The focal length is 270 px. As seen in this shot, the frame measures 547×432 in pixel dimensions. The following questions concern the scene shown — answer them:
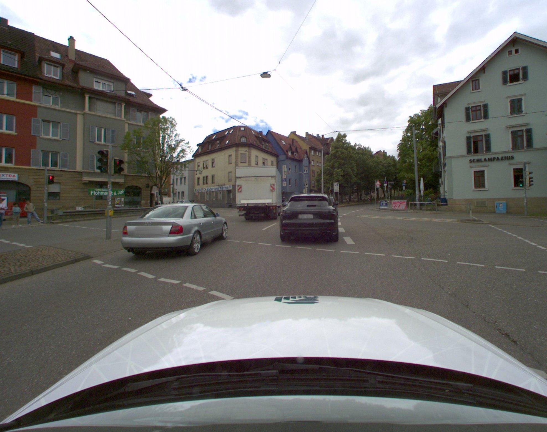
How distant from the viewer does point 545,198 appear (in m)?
22.1

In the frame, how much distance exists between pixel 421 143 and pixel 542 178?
24.2 meters

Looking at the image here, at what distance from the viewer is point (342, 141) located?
46221 millimetres

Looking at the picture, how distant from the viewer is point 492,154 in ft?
79.2

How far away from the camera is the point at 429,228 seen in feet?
39.3

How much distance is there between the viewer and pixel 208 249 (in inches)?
319

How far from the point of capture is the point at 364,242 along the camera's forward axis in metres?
8.62

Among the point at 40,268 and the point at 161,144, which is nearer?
the point at 40,268

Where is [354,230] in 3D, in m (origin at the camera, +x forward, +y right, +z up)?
(11.66, 3.61, -0.61)

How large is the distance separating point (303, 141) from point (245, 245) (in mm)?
62047

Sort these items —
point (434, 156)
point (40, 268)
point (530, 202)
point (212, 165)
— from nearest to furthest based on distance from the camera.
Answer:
point (40, 268) < point (530, 202) < point (434, 156) < point (212, 165)

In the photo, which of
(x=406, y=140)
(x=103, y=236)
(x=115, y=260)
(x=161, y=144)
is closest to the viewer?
(x=115, y=260)

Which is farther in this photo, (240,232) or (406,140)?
(406,140)

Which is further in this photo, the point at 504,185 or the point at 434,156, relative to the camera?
the point at 434,156

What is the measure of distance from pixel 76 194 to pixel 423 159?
167ft

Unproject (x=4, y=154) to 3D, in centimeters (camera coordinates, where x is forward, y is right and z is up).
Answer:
(2780, -2604, 599)

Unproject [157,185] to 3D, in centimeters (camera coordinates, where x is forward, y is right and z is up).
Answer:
(3135, -1301, 346)

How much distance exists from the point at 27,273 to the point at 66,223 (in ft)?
48.9

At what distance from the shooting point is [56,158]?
99.6ft

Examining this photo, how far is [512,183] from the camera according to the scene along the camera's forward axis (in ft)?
76.9

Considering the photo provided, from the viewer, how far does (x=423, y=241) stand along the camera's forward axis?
8.50 meters

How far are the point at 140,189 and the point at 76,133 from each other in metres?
11.3

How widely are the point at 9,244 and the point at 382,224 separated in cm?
1531
